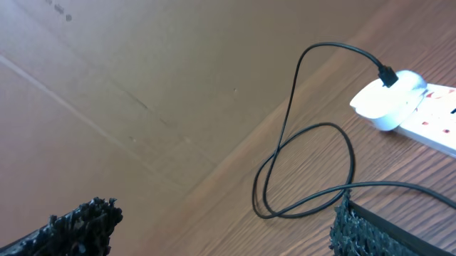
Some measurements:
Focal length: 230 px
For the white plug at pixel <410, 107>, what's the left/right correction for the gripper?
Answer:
right by 20.1 centimetres
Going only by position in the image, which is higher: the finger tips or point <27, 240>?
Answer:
the finger tips
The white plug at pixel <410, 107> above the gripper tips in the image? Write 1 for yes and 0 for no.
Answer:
1
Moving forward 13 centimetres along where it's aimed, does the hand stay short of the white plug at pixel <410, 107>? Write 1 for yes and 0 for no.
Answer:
1
